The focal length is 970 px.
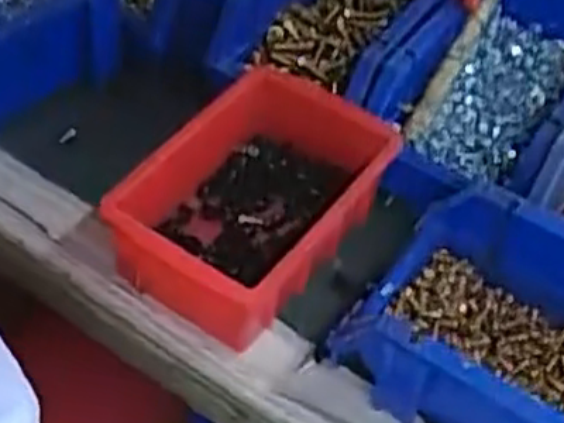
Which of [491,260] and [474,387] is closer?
[474,387]

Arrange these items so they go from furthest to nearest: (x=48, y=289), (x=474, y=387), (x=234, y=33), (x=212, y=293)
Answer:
1. (x=234, y=33)
2. (x=48, y=289)
3. (x=212, y=293)
4. (x=474, y=387)

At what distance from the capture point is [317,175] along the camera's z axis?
545mm

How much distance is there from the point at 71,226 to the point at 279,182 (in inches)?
4.72

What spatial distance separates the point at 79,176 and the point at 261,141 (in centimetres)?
10.6

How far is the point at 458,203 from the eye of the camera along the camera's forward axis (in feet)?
1.556

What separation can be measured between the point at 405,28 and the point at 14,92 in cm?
22.0

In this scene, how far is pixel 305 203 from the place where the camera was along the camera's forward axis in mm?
547

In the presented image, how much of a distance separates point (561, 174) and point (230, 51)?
0.206m

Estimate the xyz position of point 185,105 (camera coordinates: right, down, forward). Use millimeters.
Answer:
(-57, -63, 570)

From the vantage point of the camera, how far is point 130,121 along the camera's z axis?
56.9cm

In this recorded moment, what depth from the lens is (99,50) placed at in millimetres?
595

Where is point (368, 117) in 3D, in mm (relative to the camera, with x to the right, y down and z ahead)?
(46, -50, 528)

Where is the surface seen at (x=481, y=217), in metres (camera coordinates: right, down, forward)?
(0.095, 0.003, 0.468)

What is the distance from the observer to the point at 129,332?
491mm

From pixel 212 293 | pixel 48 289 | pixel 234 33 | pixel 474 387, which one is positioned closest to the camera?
pixel 474 387

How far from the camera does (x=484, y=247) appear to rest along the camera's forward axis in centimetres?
47.7

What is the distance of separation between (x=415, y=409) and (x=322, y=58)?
0.762 ft

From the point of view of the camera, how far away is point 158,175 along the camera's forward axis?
0.518 metres

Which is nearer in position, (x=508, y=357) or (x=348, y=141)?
(x=508, y=357)

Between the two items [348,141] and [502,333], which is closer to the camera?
[502,333]

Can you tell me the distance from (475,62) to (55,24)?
0.858ft

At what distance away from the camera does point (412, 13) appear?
55.2 cm
